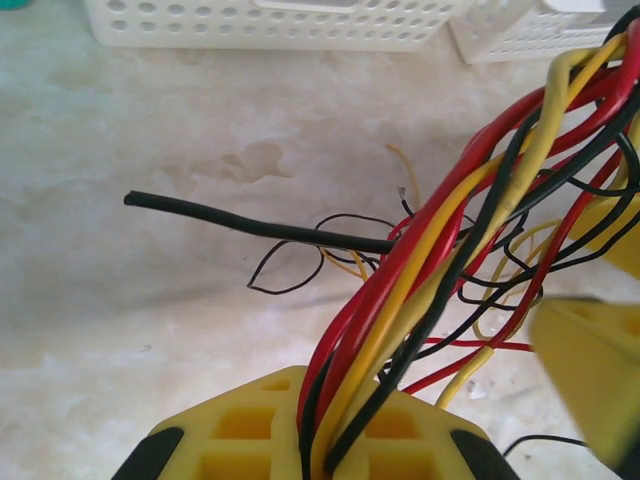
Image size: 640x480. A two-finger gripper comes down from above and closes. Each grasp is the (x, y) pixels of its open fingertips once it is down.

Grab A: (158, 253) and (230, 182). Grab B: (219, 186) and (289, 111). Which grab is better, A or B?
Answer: A

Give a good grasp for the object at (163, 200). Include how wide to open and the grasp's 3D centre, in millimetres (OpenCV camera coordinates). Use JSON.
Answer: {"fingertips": [[169, 143], [300, 268]], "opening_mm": 86, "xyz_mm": [-37, -17, 189]}

